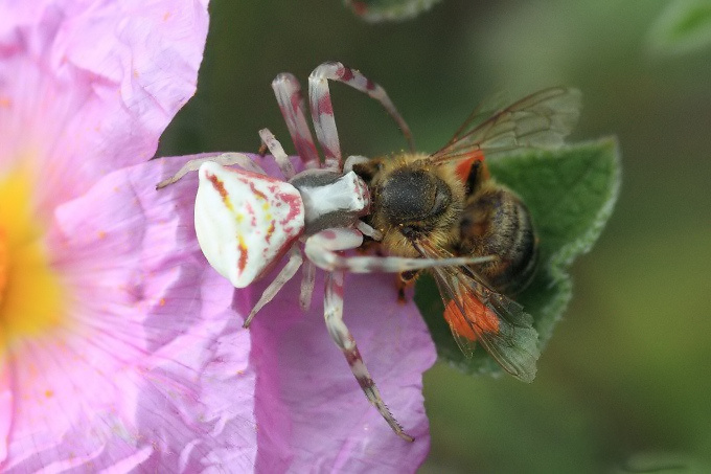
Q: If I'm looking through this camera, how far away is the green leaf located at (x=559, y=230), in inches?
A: 3.4 inches
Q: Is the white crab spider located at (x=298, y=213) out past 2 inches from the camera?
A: Yes
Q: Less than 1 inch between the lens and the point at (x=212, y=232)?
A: No
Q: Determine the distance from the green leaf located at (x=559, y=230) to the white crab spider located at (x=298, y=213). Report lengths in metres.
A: 0.017 metres
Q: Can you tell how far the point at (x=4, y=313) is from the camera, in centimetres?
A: 8.1 centimetres
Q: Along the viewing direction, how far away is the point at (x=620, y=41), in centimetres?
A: 10.6 centimetres
